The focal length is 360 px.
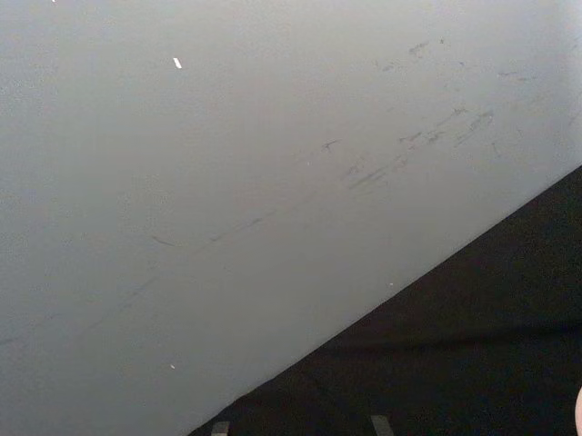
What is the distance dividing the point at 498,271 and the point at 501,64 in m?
0.29

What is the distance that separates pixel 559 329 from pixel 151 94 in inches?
18.05

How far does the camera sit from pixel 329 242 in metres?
0.45

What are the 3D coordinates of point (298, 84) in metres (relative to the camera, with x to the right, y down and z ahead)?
(0.007, -0.144, 0.400)

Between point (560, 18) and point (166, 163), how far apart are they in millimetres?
588

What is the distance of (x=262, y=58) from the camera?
381mm

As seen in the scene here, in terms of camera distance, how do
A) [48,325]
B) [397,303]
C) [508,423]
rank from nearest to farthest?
1. [508,423]
2. [48,325]
3. [397,303]

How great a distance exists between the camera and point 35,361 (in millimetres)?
368

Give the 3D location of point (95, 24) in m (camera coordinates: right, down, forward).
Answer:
(-0.180, -0.172, 0.325)

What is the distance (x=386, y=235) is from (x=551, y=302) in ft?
0.64

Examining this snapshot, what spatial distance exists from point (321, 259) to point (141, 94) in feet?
0.90

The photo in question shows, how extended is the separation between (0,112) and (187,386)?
345mm

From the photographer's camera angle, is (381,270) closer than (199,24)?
No

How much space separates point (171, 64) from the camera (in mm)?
351

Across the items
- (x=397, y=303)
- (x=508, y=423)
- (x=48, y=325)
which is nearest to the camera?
(x=508, y=423)

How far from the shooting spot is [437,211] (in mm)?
505

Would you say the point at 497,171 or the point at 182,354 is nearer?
the point at 182,354

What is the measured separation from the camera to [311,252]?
44.6cm

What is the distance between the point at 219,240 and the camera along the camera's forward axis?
1.321ft

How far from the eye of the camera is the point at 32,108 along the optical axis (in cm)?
32.2

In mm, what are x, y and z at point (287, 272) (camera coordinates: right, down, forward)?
(-6, 73, 440)

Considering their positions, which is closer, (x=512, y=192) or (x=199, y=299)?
(x=199, y=299)

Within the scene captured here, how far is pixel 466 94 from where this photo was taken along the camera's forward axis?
486mm
